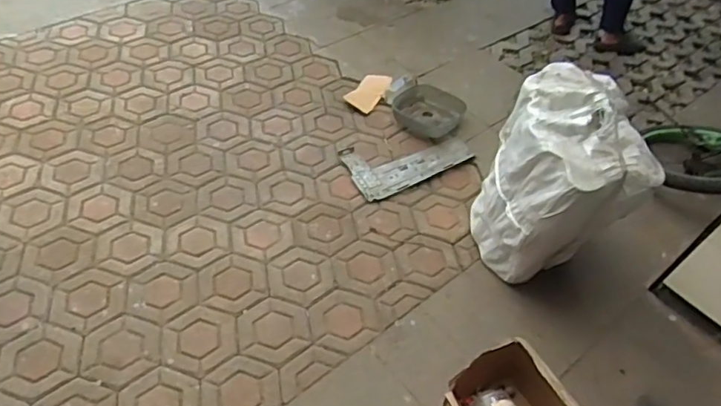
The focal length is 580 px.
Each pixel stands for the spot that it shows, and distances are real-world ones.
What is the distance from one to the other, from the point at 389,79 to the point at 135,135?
1.026 metres

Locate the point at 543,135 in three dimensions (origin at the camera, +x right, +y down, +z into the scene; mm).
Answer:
(471, -174, 1494)

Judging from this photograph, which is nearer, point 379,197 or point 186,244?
point 186,244

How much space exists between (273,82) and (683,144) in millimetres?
1620

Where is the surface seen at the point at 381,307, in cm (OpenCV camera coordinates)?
(6.3, 31.1, 173.2)

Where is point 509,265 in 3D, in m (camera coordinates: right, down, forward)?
(0.455, 0.190, 1.773)

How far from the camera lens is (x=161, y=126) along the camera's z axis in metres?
2.181

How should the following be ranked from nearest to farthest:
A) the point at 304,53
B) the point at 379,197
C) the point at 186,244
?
the point at 186,244 < the point at 379,197 < the point at 304,53

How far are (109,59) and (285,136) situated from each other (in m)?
0.864

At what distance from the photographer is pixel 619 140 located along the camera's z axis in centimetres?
148.5

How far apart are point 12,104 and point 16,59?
0.295 metres

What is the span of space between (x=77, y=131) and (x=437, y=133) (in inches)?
52.20

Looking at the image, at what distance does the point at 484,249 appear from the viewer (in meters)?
1.867

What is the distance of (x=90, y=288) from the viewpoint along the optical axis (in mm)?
1701

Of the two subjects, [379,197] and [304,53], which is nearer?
[379,197]

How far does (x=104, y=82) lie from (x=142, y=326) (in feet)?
3.790

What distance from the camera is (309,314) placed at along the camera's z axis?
66.64 inches

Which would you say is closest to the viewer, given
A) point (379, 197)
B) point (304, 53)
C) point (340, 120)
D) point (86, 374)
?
point (86, 374)

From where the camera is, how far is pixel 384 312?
1.722 m

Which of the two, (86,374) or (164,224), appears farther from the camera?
(164,224)

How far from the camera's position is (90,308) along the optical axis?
5.433 feet

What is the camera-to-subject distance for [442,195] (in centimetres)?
208.2

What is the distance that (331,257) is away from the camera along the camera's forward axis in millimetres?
1856
